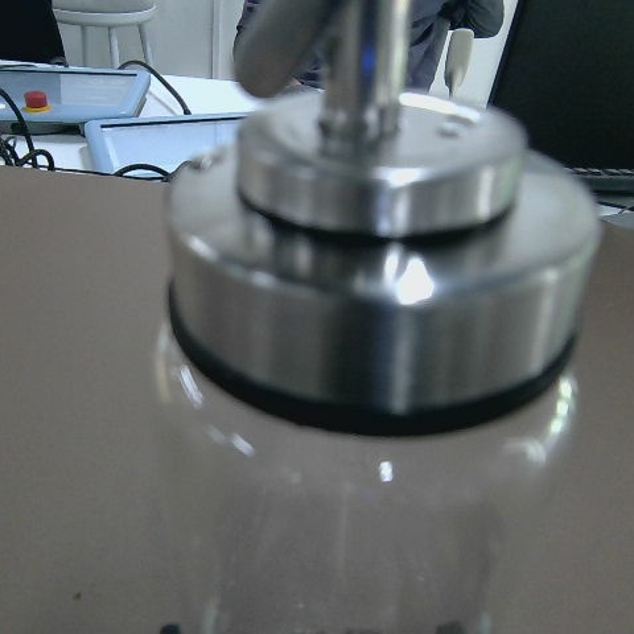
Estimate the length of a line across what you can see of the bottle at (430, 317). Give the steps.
Real span: about 24.0 cm
Edges: (169, 317), (576, 317)
Apparent span = 576 - 169 = 407 px
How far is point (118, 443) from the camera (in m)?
0.267
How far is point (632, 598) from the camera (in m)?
0.223
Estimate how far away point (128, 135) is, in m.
0.769
